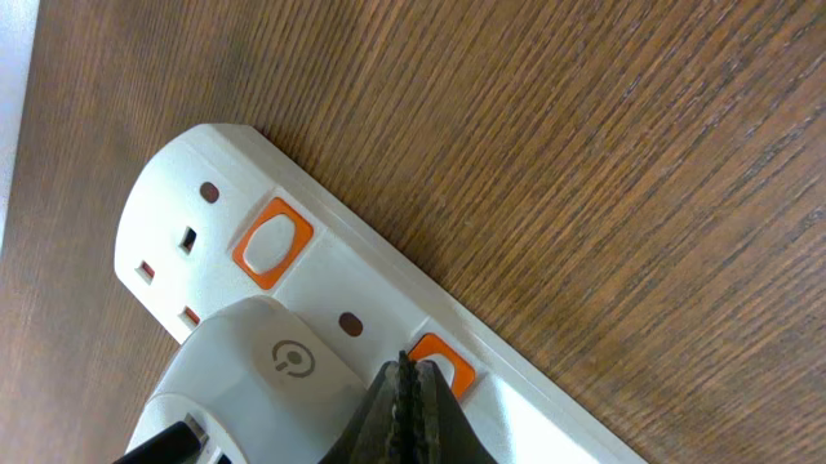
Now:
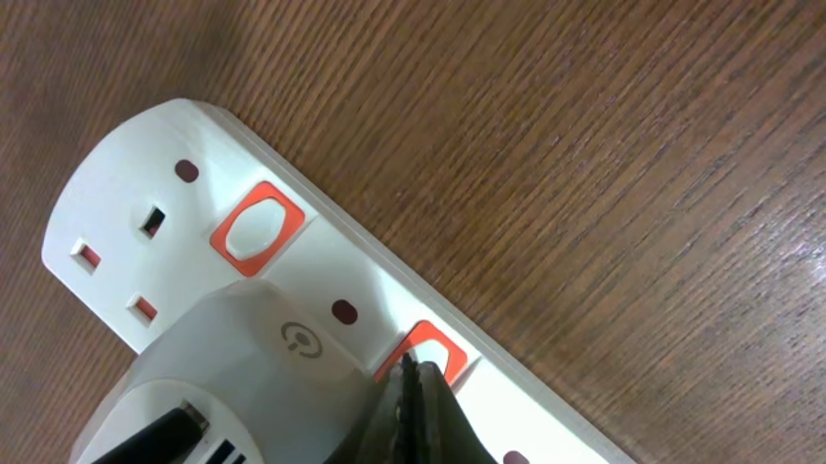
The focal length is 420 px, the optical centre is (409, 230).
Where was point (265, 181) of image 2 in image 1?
[276, 197]
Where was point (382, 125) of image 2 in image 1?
[390, 130]
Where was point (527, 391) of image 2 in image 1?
[542, 408]
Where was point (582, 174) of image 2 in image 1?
[604, 169]
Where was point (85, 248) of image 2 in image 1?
[144, 263]
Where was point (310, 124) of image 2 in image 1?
[324, 134]
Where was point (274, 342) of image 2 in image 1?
[263, 363]
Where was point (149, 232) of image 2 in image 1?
[187, 248]
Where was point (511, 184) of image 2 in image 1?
[525, 185]
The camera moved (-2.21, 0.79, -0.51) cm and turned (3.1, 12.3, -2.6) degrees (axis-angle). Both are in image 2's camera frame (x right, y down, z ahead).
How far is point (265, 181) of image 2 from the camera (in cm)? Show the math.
Match in image 1: (276, 197)
Lens distortion: small
Without the rotation = (276, 197) rotated by (-3.1, -12.3, 2.6) degrees = (170, 209)
Disparity in x = 170 - 265 = -95 px
Pixels from centre = 170 - 409 = -239 px
Depth = (focal length * move right - pixels from centre * move ahead) / disparity = (420 * (-2.21) - (-239) * (-0.51)) / (-95) = (-928.2 - 121.89) / (-95) = -1050.09 / (-95) = 11.1 cm
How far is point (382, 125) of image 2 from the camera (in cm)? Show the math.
Match in image 1: (390, 130)
Lens distortion: small
Without the rotation = (390, 130) rotated by (-3.1, -12.3, 2.6) degrees = (302, 148)
Disparity in x = 302 - 382 = -80 px
Pixels from centre = 302 - 409 = -107 px
Depth = (focal length * move right - pixels from centre * move ahead) / disparity = (420 * (-2.21) - (-107) * (-0.51)) / (-80) = (-928.2 - 54.57) / (-80) = -982.77 / (-80) = 12.3 cm
